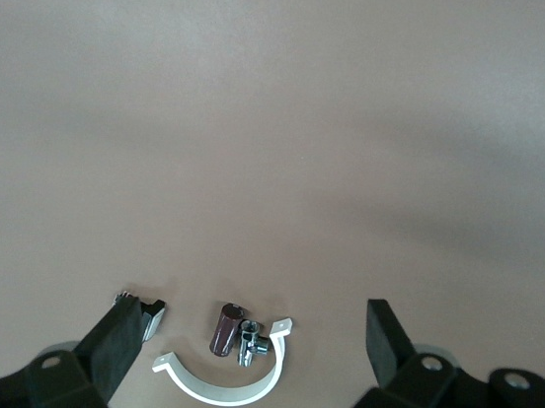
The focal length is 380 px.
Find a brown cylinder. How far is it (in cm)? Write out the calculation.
Position in the image: (231, 314)
Opposite edges: (218, 356), (235, 304)
Size in the image = sqrt((235 - 218)**2 + (356 - 304)**2) = 55 px
True size ~ 6.8 cm
Distance = focal length * true size / size in the image = 380 * 6.8 / 55 = 47.0 cm
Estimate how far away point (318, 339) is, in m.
0.487
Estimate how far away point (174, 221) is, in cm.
47.0
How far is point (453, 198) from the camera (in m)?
0.422
